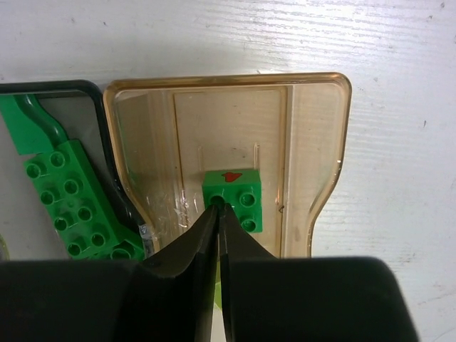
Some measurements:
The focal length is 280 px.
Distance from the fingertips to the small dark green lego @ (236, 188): 0.015 meters.
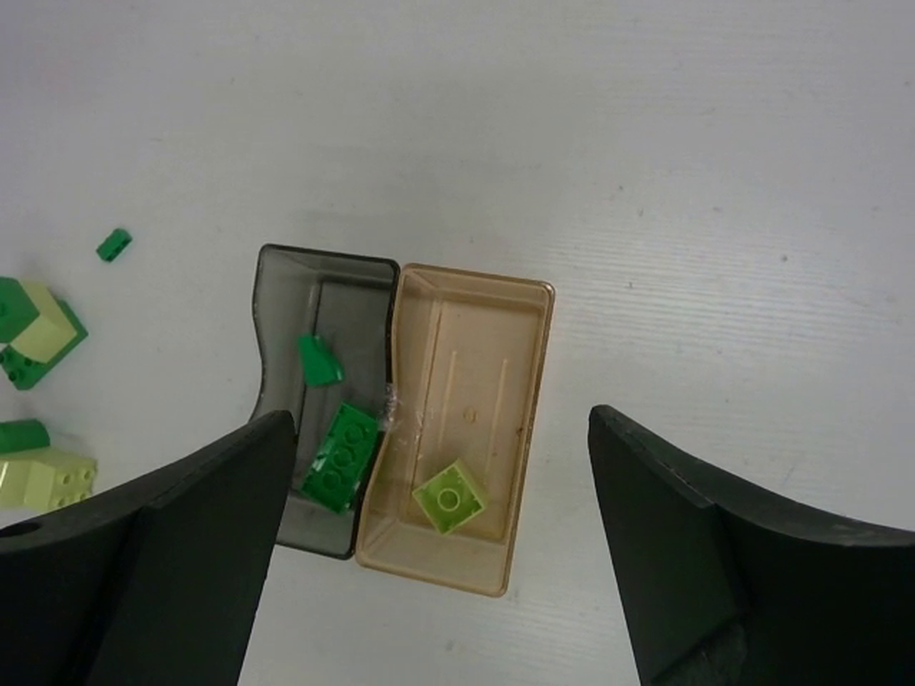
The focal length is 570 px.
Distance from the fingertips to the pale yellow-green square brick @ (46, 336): 0.357 meters.
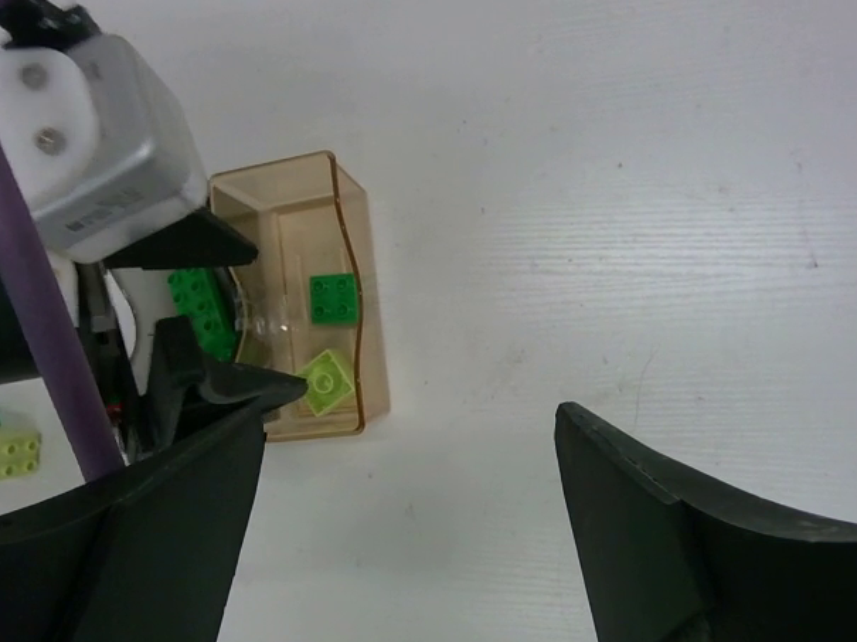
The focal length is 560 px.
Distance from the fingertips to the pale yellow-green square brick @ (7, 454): 0.401 meters.
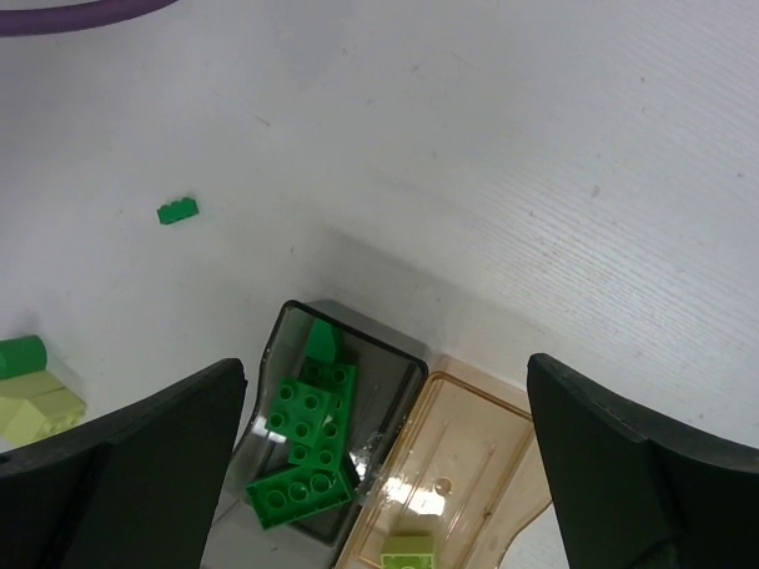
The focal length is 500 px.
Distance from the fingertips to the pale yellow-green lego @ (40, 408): 0.281 meters.
